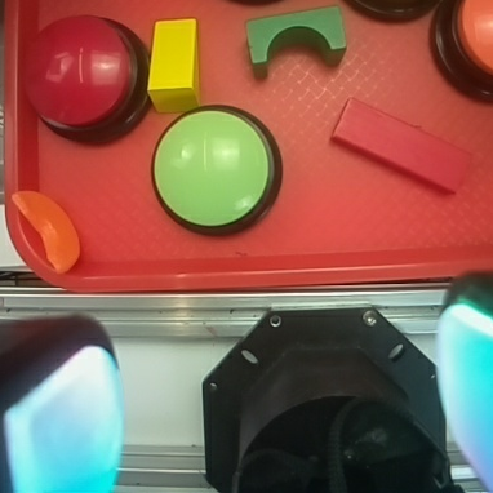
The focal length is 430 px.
Query: What's the spatial distance between the block at (x=400, y=146) and the red button at (x=84, y=74)? Roughly is fine.
Result: The vector from the block to the red button has a length of 206 millimeters.
Query: How far should the jaws open to grab the block? Roughly is fine.
Result: The real width of the block is roughly 30 millimeters.
Query: What is the maximum extent of the block? Roughly is fine.
Result: Based on the photo, the length of the block is estimated at 92 millimeters.
